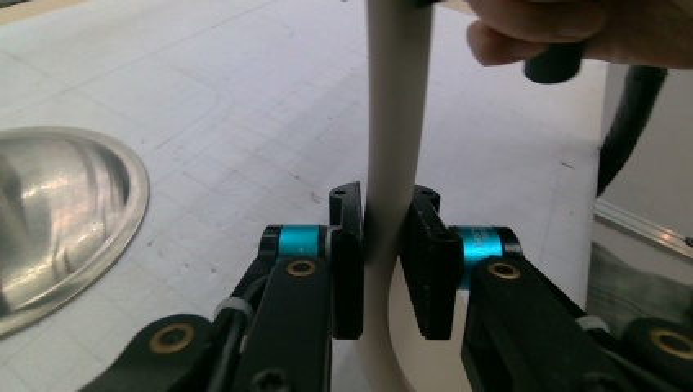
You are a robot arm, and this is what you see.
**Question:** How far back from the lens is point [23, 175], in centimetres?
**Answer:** It's roughly 20.1 cm from the lens.

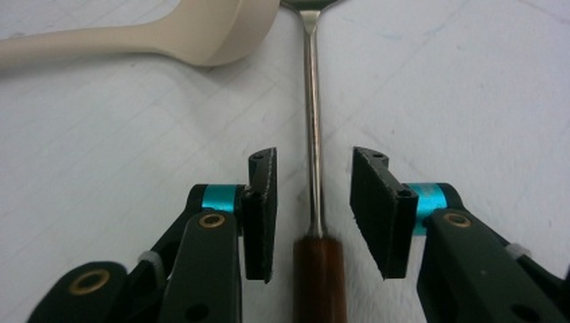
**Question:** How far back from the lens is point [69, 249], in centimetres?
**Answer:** It's roughly 12.0 cm from the lens.

